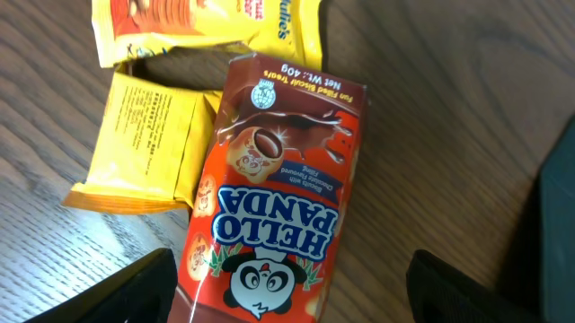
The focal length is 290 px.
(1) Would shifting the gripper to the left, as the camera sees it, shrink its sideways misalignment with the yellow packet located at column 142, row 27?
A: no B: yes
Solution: B
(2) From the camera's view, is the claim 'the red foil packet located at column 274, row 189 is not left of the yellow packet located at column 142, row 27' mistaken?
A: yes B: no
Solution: B
